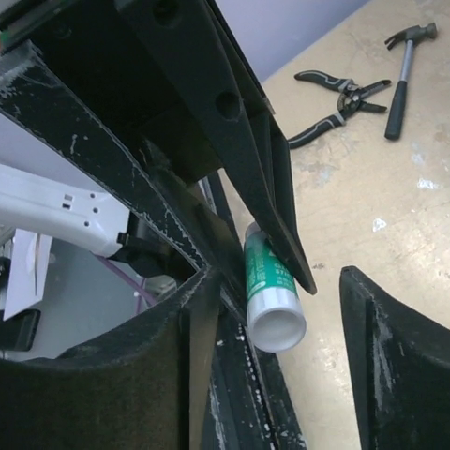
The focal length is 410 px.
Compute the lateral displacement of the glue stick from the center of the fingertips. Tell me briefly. 0.1cm to the left, approximately.
